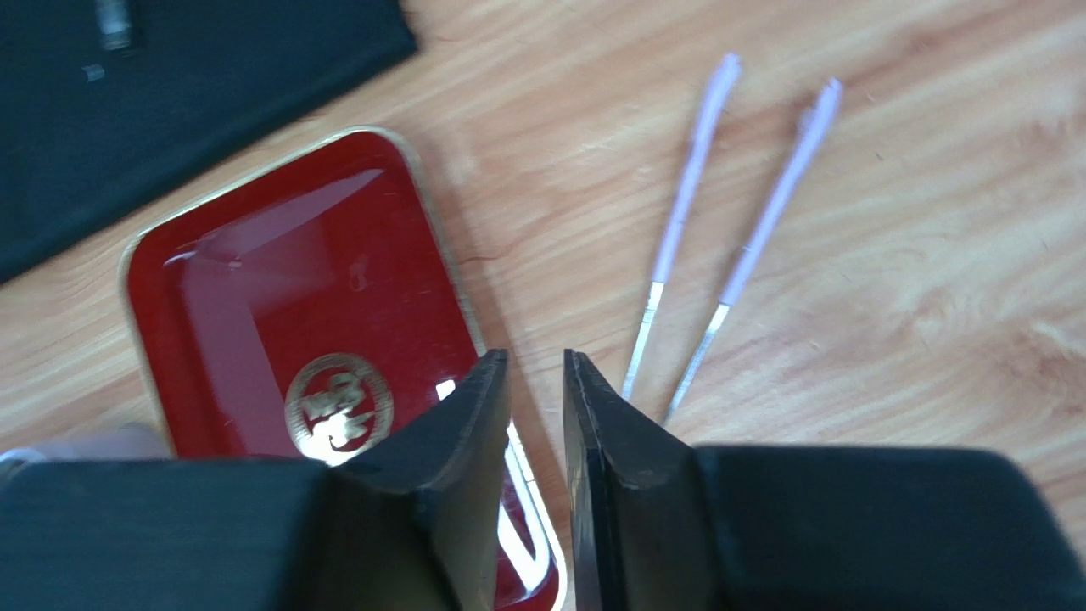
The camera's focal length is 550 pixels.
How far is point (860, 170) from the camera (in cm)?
23.2
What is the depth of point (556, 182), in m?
0.26
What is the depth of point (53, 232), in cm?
29.0
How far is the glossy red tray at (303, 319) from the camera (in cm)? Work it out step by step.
Physical size ≈ 16.3 cm
Edges: (147, 366), (450, 258)
Apparent size = sqrt((450 - 147)^2 + (366 - 258)^2) = 322 px
Depth = focal length * physical size / apparent size = 550 * 16.3 / 322 = 27.8 cm
